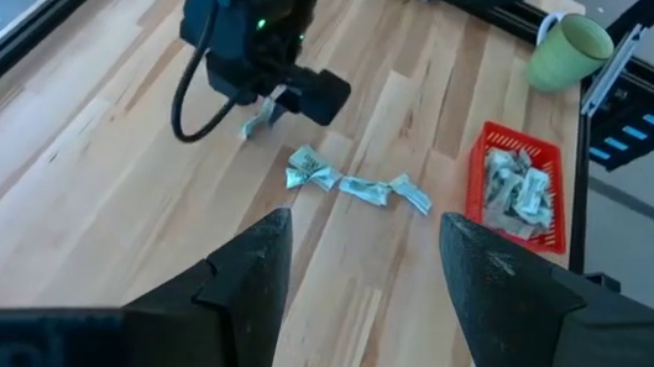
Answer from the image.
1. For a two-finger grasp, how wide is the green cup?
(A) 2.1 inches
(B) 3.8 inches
(B)
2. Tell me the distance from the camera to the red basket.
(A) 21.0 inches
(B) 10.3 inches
(A)
